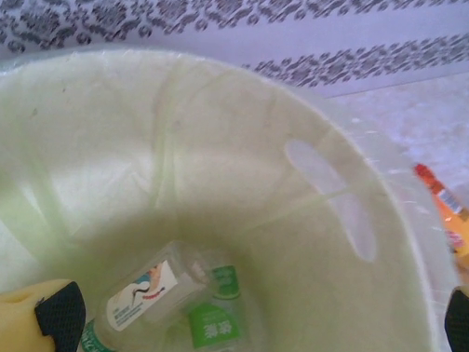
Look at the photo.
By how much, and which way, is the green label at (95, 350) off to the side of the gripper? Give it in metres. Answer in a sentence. Relative to the jaws, the side-to-side position of the green label at (95, 350) is 0.155 metres to the left.
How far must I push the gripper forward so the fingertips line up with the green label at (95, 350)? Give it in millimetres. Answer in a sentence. The approach-axis offset between the TCP and the green label at (95, 350) is 155 millimetres.
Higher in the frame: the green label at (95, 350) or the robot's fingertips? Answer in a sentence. The robot's fingertips are higher in the frame.
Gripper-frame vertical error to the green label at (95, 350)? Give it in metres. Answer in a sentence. In gripper coordinates, the vertical correction needed to align with the green label at (95, 350) is 0.224 metres down.
